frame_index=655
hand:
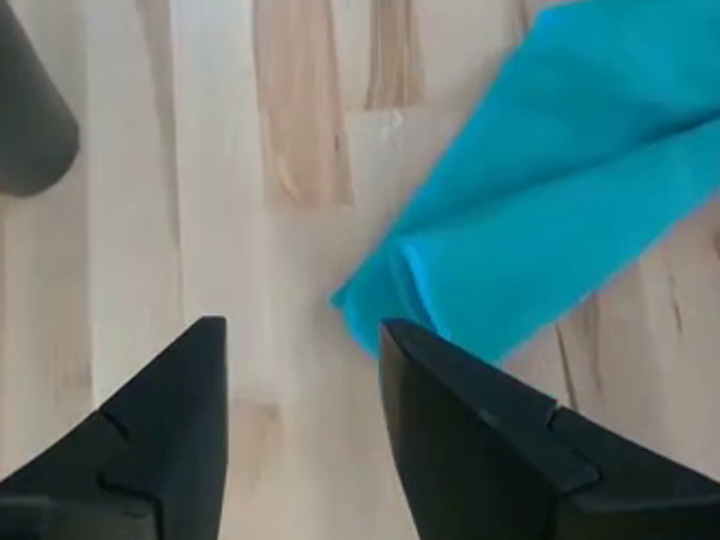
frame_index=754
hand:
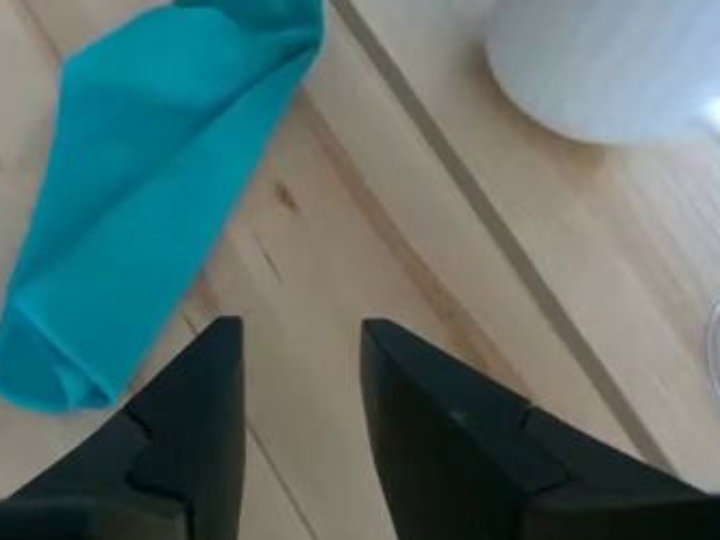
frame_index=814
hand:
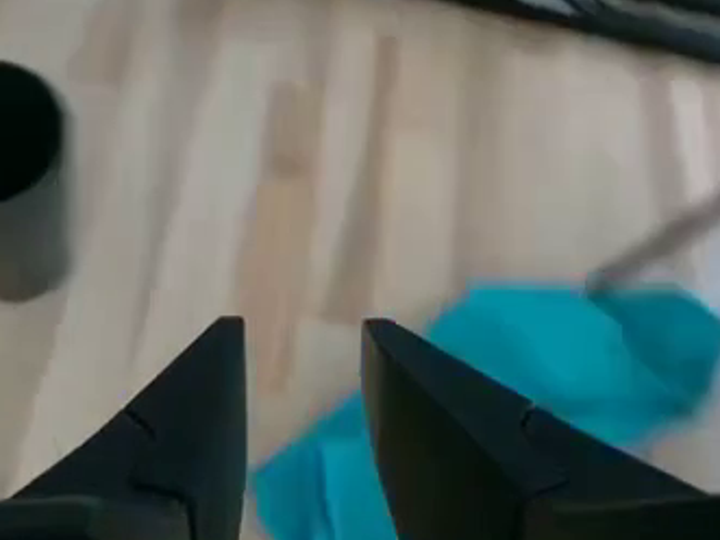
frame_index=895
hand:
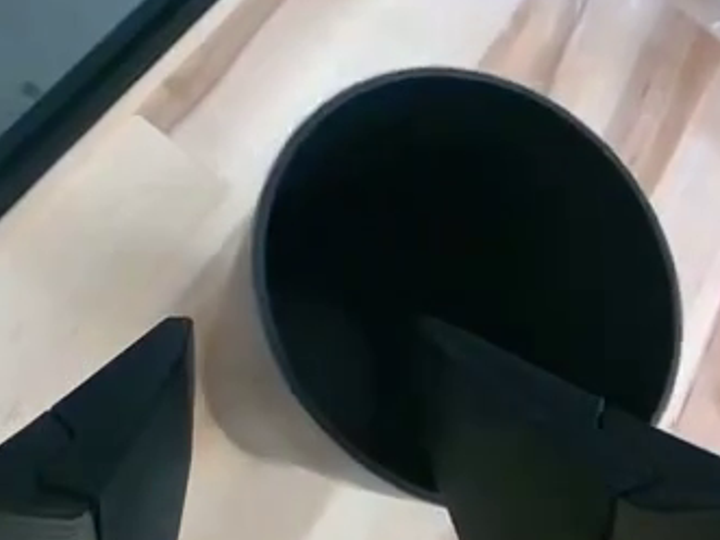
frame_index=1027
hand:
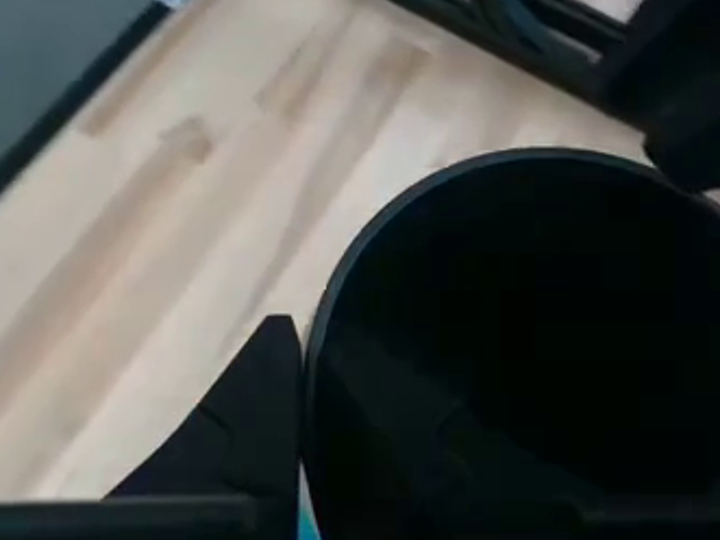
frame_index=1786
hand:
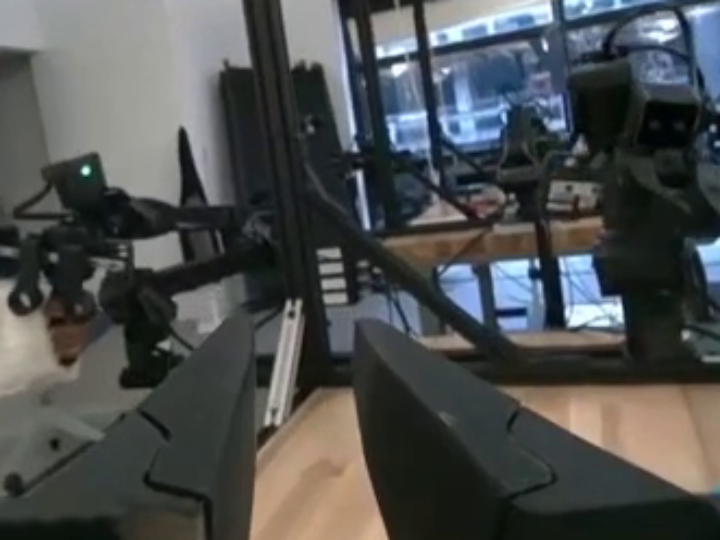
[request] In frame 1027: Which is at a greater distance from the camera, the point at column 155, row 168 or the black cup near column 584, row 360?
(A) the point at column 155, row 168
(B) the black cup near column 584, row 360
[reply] A
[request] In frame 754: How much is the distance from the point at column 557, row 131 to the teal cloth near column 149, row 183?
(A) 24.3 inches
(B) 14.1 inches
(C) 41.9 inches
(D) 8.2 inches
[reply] D
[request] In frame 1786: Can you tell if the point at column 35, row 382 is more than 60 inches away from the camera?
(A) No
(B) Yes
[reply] A
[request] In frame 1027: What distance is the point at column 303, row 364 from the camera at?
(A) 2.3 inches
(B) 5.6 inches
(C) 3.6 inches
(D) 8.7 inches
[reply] C
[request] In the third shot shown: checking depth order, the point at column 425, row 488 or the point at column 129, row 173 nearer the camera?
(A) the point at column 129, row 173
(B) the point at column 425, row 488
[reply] B
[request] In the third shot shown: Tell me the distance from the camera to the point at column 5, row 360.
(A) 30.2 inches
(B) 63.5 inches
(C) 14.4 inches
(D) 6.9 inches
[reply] C
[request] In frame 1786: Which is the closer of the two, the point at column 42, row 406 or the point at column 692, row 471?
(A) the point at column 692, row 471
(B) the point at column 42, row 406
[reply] A
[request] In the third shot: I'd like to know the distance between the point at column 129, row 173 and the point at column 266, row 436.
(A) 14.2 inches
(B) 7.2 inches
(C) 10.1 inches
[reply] B
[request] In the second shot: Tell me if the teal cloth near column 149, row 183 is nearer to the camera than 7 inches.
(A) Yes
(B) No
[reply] B
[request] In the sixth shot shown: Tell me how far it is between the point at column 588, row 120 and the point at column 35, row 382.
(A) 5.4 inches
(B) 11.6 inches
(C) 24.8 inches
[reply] C
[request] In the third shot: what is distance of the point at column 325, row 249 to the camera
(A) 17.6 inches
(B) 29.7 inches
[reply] A
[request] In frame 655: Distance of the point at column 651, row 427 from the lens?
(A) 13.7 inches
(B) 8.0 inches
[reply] A
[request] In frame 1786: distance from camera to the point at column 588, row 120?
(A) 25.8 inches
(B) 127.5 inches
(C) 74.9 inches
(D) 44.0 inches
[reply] A
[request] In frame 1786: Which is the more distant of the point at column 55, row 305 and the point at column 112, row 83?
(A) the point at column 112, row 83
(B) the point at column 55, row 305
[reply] A
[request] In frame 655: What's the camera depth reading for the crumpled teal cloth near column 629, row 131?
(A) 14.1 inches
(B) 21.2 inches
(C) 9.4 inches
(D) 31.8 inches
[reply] A
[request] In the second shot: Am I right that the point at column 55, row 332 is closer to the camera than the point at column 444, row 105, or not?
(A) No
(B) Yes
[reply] A
